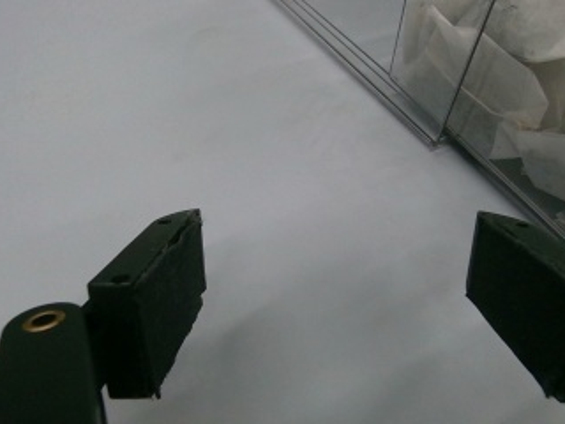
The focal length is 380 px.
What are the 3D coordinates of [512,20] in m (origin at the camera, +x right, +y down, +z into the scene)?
(0.073, -0.061, 0.118)

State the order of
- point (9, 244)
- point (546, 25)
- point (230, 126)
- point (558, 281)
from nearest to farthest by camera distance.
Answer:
point (558, 281), point (546, 25), point (9, 244), point (230, 126)

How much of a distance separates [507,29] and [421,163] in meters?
0.056

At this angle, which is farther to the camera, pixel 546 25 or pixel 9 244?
pixel 9 244

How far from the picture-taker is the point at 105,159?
16.2cm

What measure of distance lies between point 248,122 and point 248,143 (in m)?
0.014

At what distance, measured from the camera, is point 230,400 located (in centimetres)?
10.6

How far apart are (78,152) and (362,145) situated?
0.121m

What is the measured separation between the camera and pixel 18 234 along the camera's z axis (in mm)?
141

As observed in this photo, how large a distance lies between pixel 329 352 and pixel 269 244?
42 millimetres

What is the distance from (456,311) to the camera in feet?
0.390

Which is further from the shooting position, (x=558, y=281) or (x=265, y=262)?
(x=265, y=262)

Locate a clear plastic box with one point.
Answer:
(454, 113)

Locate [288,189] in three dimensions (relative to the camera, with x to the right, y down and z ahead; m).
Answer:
(0.003, -0.009, 0.150)

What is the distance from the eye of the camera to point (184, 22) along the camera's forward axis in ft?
0.746

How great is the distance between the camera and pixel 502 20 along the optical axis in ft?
0.396

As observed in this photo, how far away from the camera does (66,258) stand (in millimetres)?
135

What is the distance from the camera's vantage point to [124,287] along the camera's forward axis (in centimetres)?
6.4
